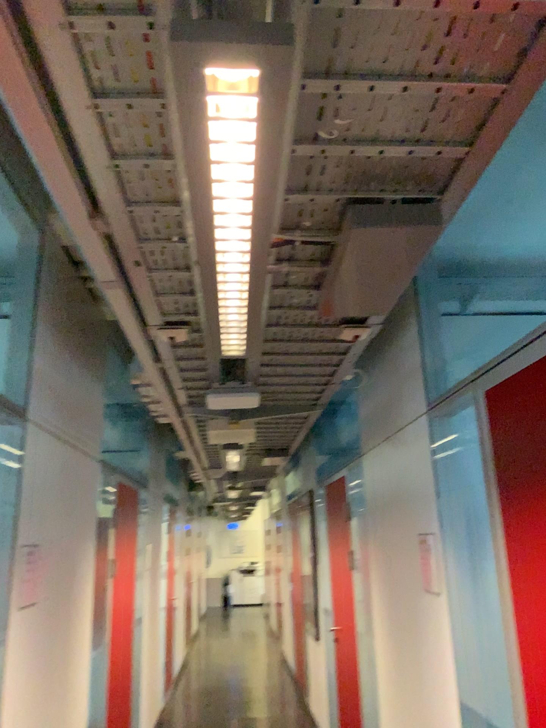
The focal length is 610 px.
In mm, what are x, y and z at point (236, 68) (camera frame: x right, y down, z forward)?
(-45, -361, 762)

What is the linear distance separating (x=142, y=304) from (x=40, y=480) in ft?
3.22

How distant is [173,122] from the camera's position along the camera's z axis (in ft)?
3.09

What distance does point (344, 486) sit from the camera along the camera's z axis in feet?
14.0

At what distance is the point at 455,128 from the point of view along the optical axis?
996 mm

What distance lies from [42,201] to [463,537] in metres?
1.94

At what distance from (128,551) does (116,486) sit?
0.57 meters

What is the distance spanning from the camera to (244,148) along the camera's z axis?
91 cm

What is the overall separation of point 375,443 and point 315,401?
1.74ft

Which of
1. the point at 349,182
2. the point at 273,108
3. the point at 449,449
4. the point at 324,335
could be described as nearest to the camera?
the point at 273,108

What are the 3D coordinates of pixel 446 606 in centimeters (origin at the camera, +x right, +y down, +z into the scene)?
(62, 88, 215)

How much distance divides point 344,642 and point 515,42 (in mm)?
4229

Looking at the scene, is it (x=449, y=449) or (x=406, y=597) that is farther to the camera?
(x=406, y=597)

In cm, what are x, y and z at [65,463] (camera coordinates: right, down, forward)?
(-88, 46, 260)

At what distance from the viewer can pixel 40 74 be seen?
87 cm

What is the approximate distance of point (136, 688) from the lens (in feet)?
13.8

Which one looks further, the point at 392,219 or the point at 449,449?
the point at 449,449

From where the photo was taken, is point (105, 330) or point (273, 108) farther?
point (105, 330)

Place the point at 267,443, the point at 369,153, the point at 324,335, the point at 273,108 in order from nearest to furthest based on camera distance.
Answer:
the point at 273,108 → the point at 369,153 → the point at 324,335 → the point at 267,443

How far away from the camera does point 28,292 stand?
9.57 feet

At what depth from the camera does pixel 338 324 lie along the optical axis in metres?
1.92

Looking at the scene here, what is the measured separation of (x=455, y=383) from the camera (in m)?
2.20

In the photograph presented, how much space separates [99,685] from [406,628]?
1.69m
